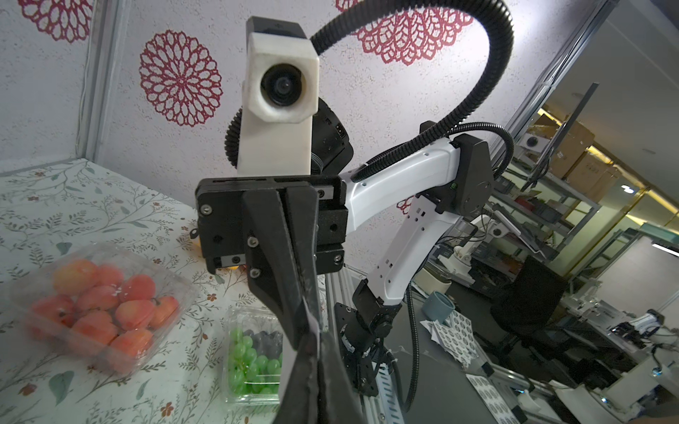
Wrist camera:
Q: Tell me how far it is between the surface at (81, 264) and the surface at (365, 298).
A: 441 mm
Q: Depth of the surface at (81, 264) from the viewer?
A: 319 mm
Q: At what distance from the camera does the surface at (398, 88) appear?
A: 624 mm
